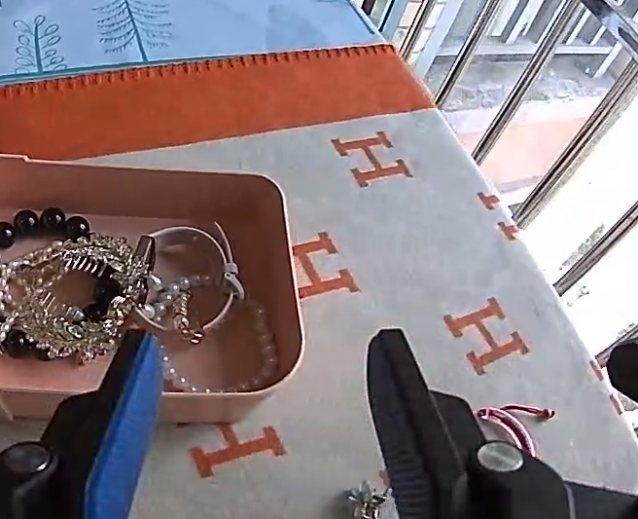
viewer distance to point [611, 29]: 59.4 centimeters.
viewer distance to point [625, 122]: 66.1 centimeters.
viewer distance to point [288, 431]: 30.5 centimeters.
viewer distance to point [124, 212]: 33.2 centimeters.
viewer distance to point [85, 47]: 40.7 centimeters.
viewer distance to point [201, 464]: 28.3 centimeters.
